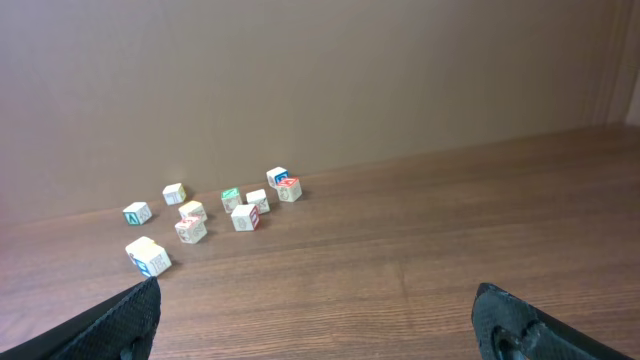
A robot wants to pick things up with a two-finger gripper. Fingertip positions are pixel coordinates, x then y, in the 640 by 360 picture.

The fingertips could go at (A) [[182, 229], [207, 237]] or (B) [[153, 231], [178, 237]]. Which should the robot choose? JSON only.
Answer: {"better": "A", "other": "finger_hits_object"}

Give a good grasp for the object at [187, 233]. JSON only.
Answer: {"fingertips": [[173, 242], [211, 226]]}

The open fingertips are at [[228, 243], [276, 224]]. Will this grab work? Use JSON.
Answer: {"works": false, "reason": "misses"}

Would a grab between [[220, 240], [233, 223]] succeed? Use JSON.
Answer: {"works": false, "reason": "finger_hits_object"}

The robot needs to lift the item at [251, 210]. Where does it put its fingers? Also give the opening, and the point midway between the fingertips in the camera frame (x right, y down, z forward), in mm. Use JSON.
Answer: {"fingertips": [[224, 228], [271, 215]], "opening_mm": 75, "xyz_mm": [-107, 67, 504]}

